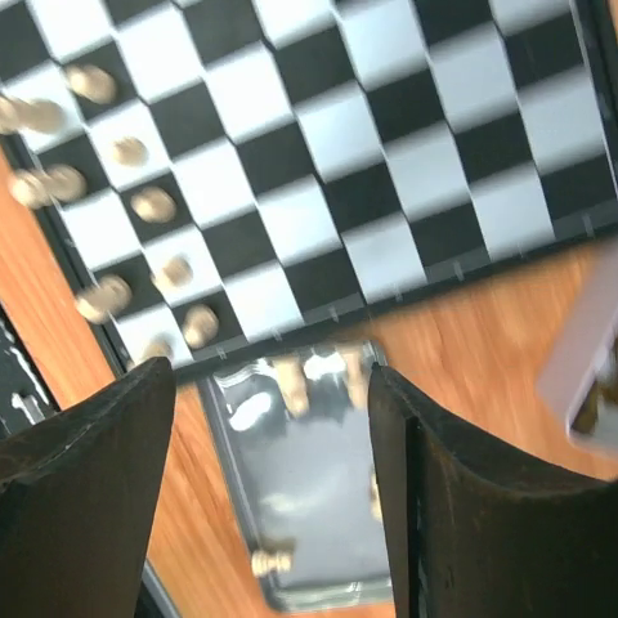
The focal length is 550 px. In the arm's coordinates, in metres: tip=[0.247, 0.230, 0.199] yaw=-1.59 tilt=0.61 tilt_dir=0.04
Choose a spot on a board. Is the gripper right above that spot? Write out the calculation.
Board: pixel (389, 140)
Going straight down, the gripper lands at: (295, 258)
Offset right in the picture ≈ 0.050 m
Offset up in the picture ≈ 0.062 m
Picture right, in the arm's axes = (cos(yaw), sin(yaw)) = (cos(-1.59), sin(-1.59)) = (-0.019, -1.000)
Picture up, in the arm's axes = (-sin(yaw), cos(yaw)) = (1.000, -0.019)
Move = offset right × picture right + offset up × picture up = 0.050 × (-0.019, -1.000) + 0.062 × (1.000, -0.019) = (0.061, -0.051) m
Target = tip + move = (0.247, 0.230) + (0.061, -0.051) = (0.308, 0.179) m
Distance to move = √(0.061² + (-0.051)²) = 0.080 m
Lined up (within 0.02 m)? 0.080 ≥ 0.02, so no
